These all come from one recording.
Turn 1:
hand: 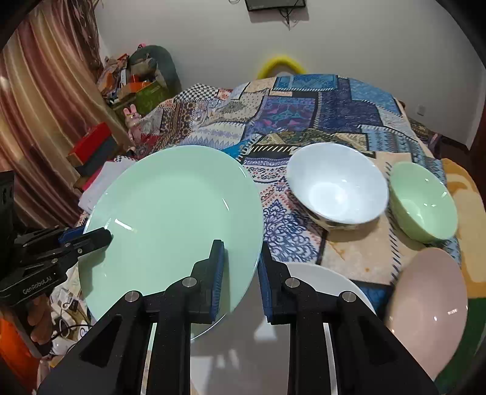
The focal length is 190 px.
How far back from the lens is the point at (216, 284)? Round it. 0.08 m
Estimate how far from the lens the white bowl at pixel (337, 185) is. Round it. 0.25 m
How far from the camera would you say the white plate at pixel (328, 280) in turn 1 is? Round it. 0.16 m
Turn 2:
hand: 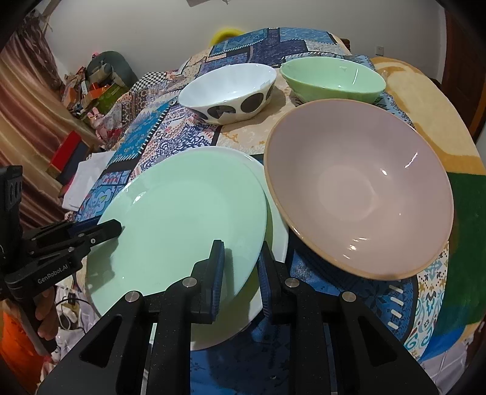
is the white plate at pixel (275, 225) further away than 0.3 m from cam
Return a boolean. False
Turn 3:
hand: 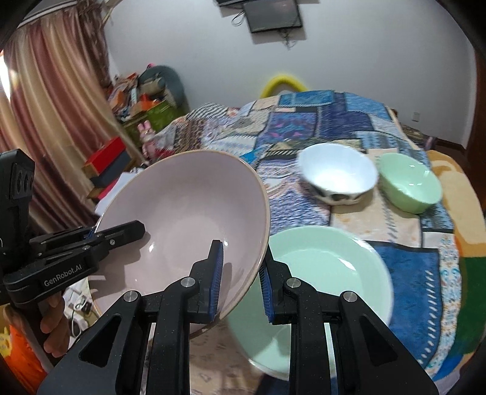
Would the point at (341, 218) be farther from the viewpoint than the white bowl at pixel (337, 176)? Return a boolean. False
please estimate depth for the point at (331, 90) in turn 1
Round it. 0.51 m
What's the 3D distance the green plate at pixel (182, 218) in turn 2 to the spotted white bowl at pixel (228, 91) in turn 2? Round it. 0.23 m
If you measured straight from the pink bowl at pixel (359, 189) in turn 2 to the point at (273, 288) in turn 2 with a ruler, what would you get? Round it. 0.12 m
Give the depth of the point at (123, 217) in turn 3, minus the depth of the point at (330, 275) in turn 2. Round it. 0.04 m
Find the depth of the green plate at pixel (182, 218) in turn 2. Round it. 0.15 m
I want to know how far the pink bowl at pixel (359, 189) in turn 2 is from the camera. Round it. 0.14 m
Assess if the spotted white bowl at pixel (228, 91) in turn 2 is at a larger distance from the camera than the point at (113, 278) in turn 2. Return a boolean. True
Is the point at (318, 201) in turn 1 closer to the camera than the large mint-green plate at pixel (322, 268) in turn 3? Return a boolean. False
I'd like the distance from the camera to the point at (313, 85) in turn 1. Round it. 0.56 m
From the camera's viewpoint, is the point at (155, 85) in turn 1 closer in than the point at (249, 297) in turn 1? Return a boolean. False
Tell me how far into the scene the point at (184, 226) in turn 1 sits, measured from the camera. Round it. 0.15 m
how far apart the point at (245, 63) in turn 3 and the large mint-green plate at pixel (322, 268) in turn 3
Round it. 1.54 m
